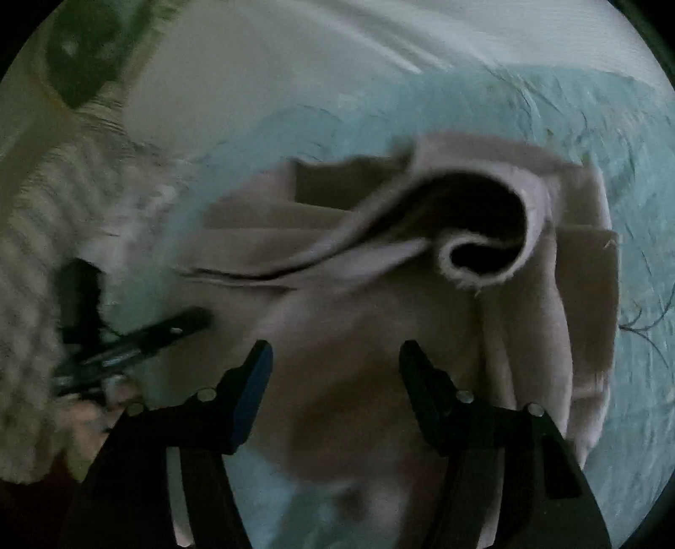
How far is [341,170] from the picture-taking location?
26.9 cm

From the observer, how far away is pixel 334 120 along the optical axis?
1.094 feet

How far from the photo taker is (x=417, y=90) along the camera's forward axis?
0.28 metres

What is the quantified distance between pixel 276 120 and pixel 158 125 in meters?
0.36

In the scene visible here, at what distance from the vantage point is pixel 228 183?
42.0cm

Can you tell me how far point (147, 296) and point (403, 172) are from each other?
1.639 ft

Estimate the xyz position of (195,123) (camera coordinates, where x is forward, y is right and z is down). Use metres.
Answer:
(0.462, -0.321, -0.363)

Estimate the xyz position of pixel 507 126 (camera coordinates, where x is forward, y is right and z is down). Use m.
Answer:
(0.184, 0.176, -0.154)

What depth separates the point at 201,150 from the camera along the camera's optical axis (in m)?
0.54

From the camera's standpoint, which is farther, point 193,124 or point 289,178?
point 193,124

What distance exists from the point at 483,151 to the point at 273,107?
0.40 metres

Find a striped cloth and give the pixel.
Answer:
(51, 237)

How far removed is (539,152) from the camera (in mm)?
146

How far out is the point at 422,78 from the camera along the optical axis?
0.29 meters

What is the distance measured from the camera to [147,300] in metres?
0.42

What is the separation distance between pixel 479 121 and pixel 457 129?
0.03 meters

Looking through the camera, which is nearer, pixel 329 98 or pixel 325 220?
pixel 325 220
